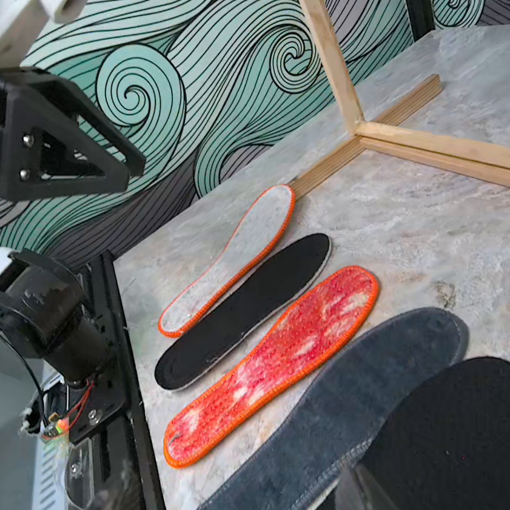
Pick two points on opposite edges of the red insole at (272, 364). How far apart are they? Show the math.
True size: about 24.4 cm
Opposite edges: (167, 460), (372, 276)
Size in pixels = sqrt((372 - 167)^2 + (460 - 276)^2) = 275 px
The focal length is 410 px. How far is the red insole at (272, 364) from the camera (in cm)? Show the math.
Distance from the camera = focal length * true size / size in pixels = 410 * 24.4 / 275 = 36.4 cm
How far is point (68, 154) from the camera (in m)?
0.286
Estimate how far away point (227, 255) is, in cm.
54.5
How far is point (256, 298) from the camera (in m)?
0.455
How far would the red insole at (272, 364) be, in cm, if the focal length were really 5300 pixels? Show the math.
Distance from the camera = focal length * true size / size in pixels = 5300 * 24.4 / 275 = 470.3 cm
